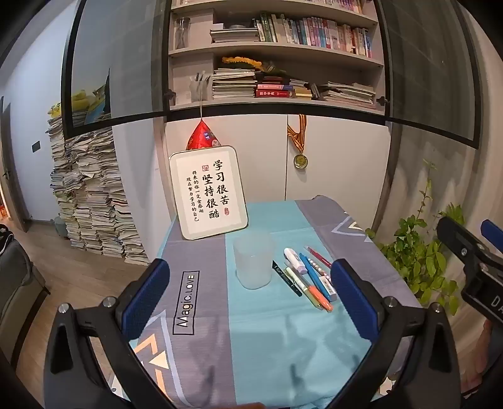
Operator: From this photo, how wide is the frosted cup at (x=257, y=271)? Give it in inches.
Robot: 2.7 in.
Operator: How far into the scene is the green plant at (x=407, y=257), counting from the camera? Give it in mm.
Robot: 524 mm.
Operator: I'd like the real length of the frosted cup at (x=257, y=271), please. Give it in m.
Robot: 0.112 m.
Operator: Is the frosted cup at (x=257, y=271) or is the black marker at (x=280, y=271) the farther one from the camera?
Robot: The black marker.
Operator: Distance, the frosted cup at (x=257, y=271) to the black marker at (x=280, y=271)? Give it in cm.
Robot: 7.9 cm.
